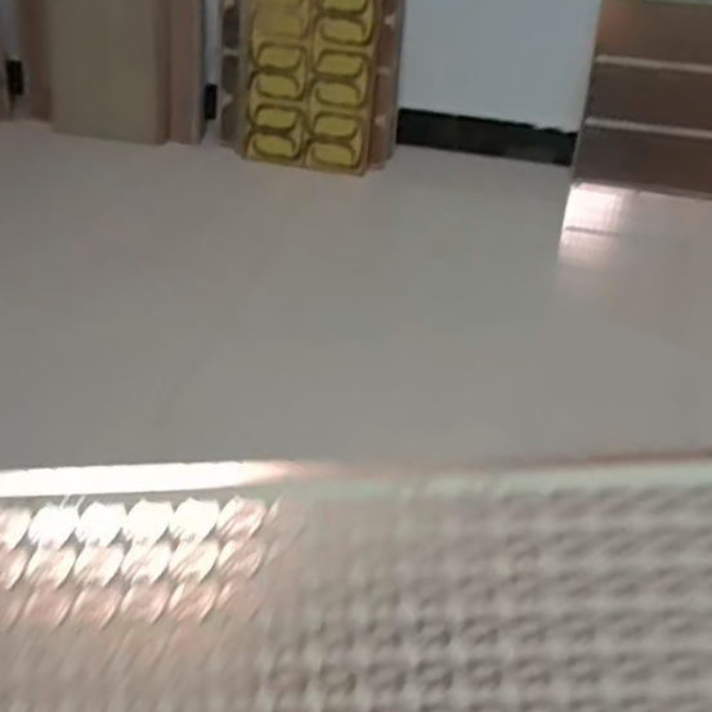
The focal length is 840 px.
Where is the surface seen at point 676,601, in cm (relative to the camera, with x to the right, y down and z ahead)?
(11.0, 8.4, 29.2)

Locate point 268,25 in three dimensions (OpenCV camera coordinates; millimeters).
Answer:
(-190, -720, 1797)

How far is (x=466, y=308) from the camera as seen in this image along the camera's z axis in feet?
6.610

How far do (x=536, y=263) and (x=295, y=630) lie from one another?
1764 millimetres

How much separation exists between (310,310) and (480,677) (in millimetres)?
1681

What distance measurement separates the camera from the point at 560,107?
1829 millimetres

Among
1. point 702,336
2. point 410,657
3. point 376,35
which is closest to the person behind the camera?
point 410,657

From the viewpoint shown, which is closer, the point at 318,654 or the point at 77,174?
the point at 318,654

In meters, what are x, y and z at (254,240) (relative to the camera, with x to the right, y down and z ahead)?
(-0.234, -0.268, 1.935)

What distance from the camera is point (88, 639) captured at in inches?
11.73

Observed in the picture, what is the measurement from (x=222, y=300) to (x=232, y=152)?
0.352m

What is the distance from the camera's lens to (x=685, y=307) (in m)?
1.922

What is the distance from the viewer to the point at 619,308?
196.4cm

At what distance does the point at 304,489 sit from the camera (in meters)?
0.307

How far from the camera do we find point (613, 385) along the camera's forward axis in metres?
2.007

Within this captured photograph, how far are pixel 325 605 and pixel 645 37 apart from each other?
1.721 metres

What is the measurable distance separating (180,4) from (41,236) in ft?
2.163

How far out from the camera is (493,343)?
2.034m

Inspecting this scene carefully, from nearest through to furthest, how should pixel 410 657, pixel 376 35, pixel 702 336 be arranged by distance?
1. pixel 410 657
2. pixel 376 35
3. pixel 702 336

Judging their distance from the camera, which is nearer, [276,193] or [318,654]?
[318,654]

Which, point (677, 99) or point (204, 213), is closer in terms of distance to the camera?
point (677, 99)

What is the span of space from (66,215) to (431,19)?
39.15 inches

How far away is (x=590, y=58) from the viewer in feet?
5.813
